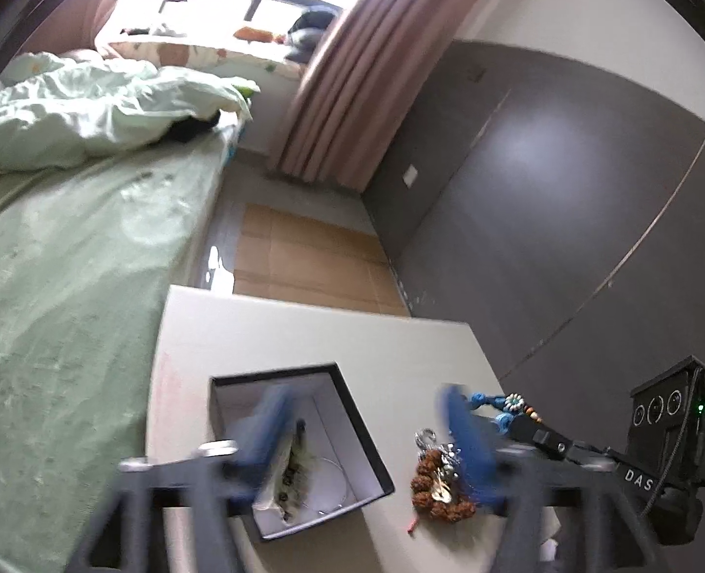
### Is point (611,327) in excess of 20 centimeters from the lens?
a. Yes
b. No
a.

### Guess how far the white table near (290,333) is from the lens.
a. 53 centimeters
b. 31 centimeters
b.

### What's the distance from my viewpoint to the black box near (363,440)?
a. 10 centimeters
b. 20 centimeters
b.

### Tell me: point (338,307) or point (328,348), which is nearer the camera?
a. point (338,307)
b. point (328,348)
b.

### What's the range from the camera to point (281,487)?
a. 40 centimeters
b. 19 centimeters
b.

### I'd like the distance from the camera to point (138,159).
a. 229 centimeters
b. 130 centimeters
c. 74 centimeters
d. 42 centimeters
d.

### the depth at point (331,290)?
a. 58 centimeters
b. 17 centimeters
c. 31 centimeters
d. 108 centimeters
d.

### depth of point (173,378)
a. 21 centimeters
b. 41 centimeters
a.

